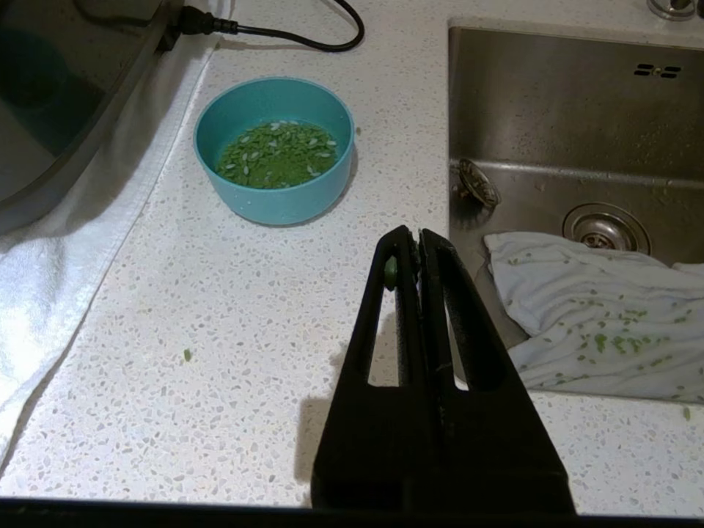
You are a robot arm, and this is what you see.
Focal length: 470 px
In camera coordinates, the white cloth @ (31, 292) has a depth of 290 mm.
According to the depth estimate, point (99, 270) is 308 mm from the camera.
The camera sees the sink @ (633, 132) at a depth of 532 mm.
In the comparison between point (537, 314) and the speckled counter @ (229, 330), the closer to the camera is the speckled counter @ (229, 330).
